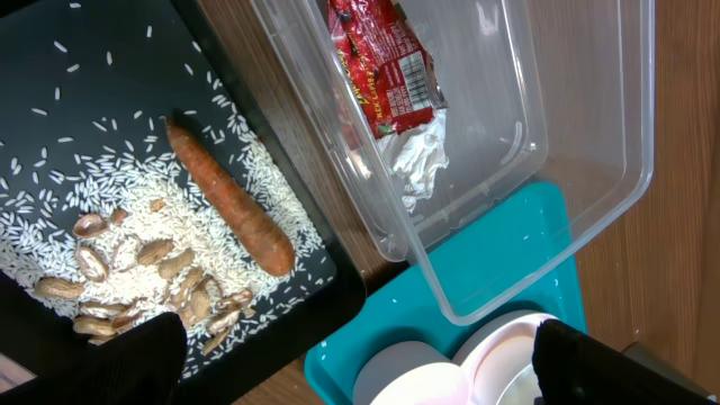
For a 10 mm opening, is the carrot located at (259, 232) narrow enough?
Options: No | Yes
No
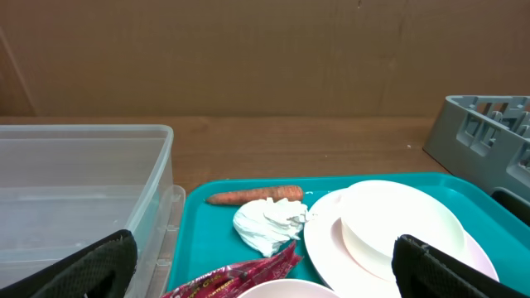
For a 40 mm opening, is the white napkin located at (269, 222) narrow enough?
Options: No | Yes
No
